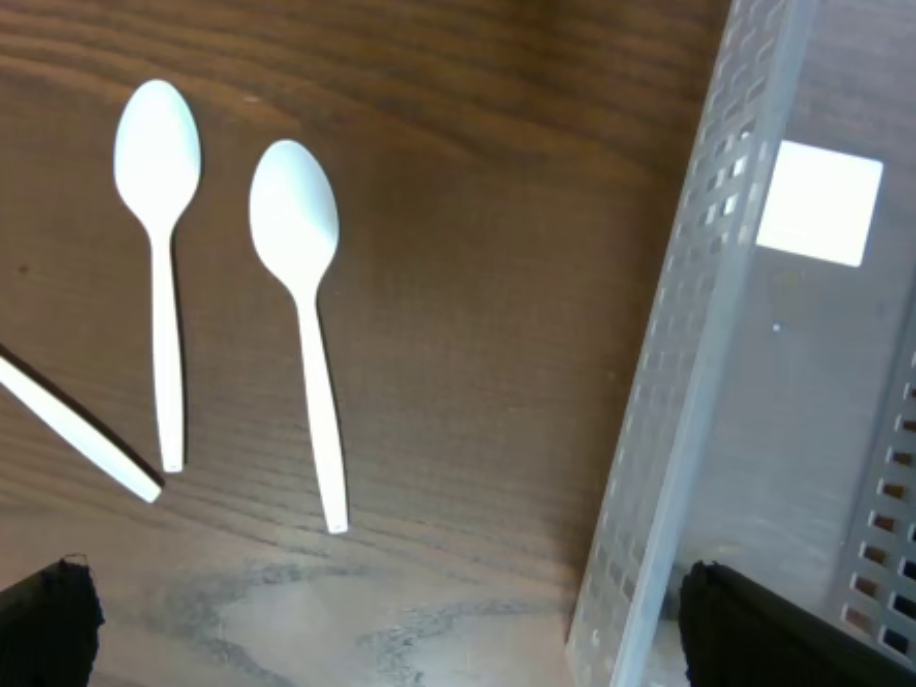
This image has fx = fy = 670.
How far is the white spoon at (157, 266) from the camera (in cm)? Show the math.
Physical size ≈ 15.1 cm
Edges: (157, 81), (157, 433)
Size in the image = 433 - 81 = 352 px
Distance from the camera = focal length × physical size / size in the image = 670 × 15.1 / 352 = 28.7 cm
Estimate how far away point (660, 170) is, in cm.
28.5
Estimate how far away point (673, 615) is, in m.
0.286
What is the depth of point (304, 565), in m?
0.291
